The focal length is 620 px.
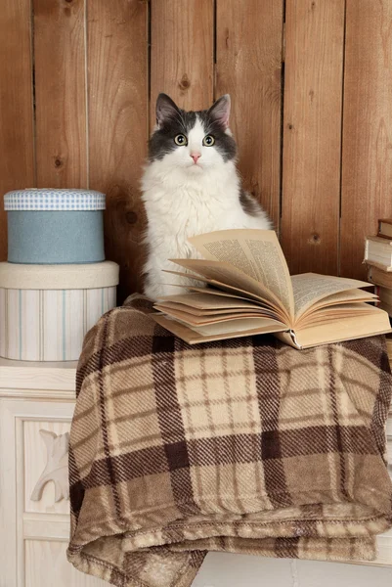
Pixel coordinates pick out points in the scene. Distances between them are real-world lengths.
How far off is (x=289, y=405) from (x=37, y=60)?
1.03 metres

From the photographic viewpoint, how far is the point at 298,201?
1441mm

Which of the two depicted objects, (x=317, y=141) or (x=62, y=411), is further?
(x=317, y=141)

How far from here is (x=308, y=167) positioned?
143 cm

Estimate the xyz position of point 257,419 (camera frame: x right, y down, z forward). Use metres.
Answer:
(0.09, 0.19, 0.93)

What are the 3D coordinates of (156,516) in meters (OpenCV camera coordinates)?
(-0.06, 0.32, 0.90)

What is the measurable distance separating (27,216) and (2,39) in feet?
1.67

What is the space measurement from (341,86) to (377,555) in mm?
970

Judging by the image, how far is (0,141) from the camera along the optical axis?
58.7 inches

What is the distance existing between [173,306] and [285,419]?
26 centimetres

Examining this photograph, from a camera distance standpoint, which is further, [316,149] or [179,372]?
[316,149]

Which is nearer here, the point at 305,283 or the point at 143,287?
the point at 305,283

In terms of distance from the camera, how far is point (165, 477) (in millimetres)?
917

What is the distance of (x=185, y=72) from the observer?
1428 millimetres

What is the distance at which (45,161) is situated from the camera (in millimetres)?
1488

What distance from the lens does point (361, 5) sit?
1.37 metres

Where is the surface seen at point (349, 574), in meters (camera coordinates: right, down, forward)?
(0.29, 0.54, 1.19)

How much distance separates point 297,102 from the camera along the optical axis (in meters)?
1.41

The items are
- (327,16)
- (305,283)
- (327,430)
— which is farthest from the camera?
(327,16)

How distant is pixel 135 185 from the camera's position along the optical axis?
1.48m

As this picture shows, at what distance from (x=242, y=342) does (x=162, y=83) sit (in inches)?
28.9

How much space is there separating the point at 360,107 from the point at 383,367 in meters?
0.67

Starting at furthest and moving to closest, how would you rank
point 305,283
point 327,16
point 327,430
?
point 327,16 → point 305,283 → point 327,430
